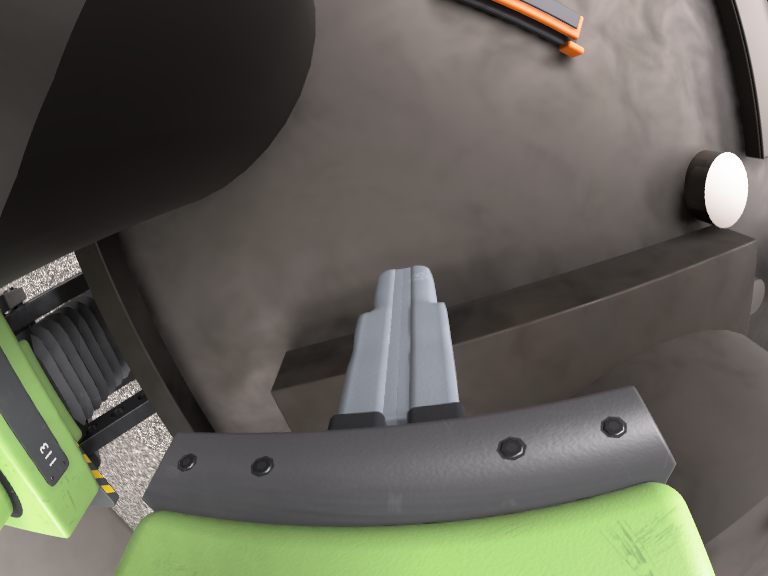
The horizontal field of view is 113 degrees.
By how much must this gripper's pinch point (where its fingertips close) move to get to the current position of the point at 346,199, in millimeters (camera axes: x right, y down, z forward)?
(-37, -68, 122)

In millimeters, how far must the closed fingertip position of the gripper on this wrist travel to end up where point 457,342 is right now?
112

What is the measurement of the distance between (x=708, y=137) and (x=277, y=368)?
45.4 centimetres

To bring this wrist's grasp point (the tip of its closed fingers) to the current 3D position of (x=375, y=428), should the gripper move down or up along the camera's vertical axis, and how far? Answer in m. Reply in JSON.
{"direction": "down", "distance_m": 0.021}

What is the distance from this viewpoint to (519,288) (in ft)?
0.976

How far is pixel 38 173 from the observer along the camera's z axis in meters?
0.061

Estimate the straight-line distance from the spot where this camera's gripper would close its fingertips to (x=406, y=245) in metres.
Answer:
0.140

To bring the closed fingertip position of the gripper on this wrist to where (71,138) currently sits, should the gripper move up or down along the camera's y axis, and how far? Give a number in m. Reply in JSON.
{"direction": "up", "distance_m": 0.039}

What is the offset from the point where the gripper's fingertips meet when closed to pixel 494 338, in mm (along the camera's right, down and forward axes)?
(63, 29, 97)

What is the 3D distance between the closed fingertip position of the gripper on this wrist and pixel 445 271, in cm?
14.9

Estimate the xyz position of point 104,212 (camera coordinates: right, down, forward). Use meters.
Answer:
(-0.101, -0.027, 0.113)

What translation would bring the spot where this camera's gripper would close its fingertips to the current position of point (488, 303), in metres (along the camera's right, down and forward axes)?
(0.070, 0.008, 0.137)

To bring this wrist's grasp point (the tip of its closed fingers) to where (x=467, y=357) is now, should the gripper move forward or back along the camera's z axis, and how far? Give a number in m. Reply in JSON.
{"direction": "forward", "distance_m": 0.102}

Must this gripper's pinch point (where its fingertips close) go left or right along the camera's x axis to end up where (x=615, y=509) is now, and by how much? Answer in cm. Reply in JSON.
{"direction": "right", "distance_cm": 2.2}

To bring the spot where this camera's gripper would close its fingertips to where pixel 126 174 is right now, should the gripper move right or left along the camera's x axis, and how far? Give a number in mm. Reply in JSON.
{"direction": "left", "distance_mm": 95}

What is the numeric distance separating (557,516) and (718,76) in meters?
0.422

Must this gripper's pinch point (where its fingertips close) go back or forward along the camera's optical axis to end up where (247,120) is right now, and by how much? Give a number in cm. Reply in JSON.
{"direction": "forward", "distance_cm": 2.6}

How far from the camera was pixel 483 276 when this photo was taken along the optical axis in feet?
0.980

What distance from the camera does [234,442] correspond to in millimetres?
69

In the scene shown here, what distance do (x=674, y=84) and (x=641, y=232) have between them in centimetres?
14.1
